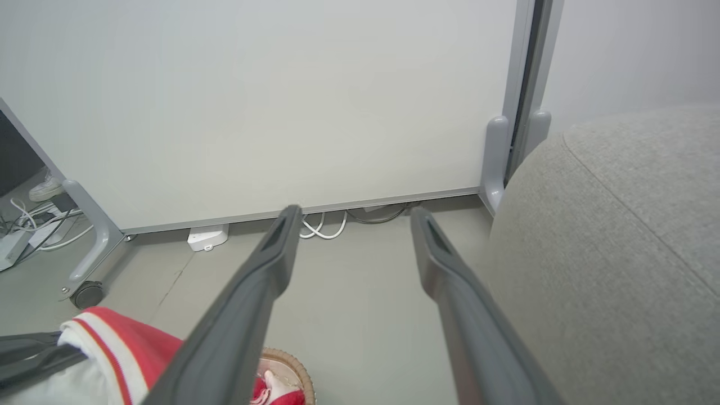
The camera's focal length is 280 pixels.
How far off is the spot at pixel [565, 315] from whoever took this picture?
around 0.202 m
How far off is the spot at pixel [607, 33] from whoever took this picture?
around 0.427 m
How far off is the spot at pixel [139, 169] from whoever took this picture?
around 0.589 m
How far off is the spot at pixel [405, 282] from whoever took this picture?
around 0.547 m
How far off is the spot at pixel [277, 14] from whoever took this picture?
around 0.418 m
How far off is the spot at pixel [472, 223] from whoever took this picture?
around 0.645 m
